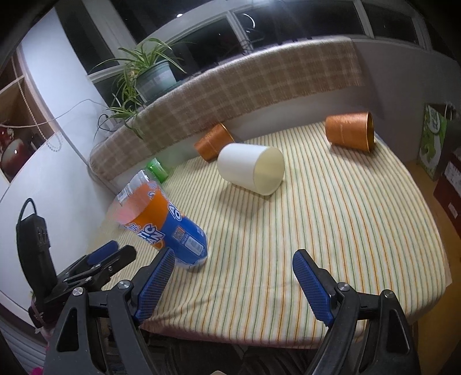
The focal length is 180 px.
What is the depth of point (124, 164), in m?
0.530
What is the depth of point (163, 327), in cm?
19.7
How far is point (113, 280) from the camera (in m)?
0.292
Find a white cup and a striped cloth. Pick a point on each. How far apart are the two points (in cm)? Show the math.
White cup: at (253, 167), depth ≈ 23.2 cm
Striped cloth: at (356, 208), depth ≈ 19.3 cm
Gap across the image ≈ 14.6 cm
Depth gap = 23.2 − 19.3 = 3.9 cm
Straight-line distance = √(gap across the image² + depth gap²) = √(14.6² + 3.9²) = 15.1 cm
